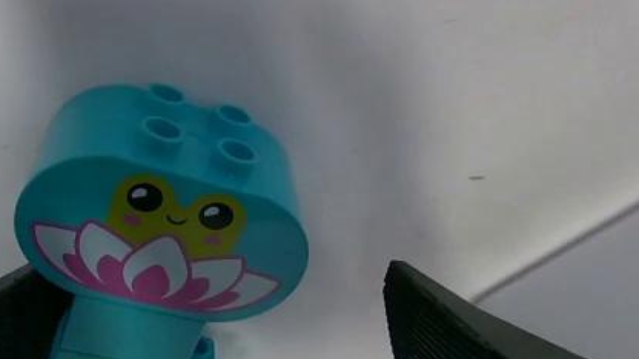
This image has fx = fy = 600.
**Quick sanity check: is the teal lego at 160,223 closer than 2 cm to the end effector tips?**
no

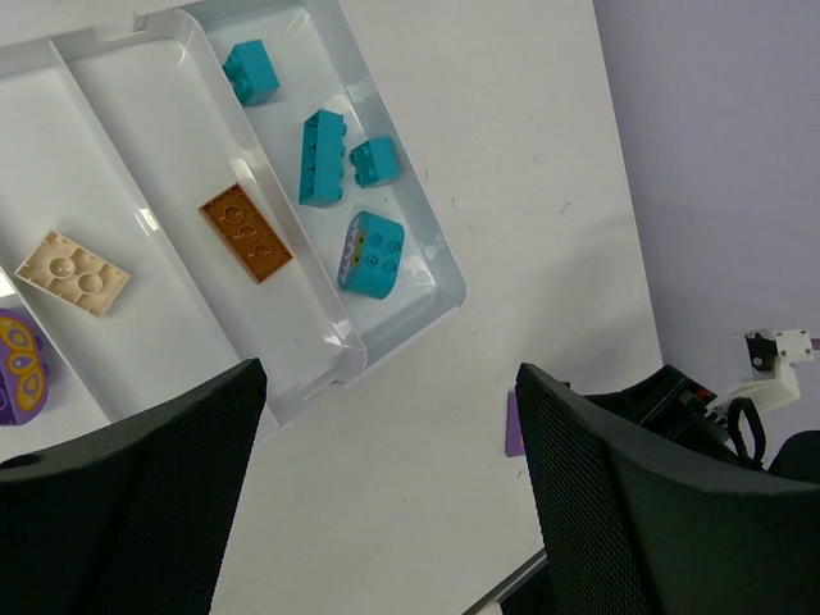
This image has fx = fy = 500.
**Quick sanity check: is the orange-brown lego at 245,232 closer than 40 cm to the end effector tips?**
yes

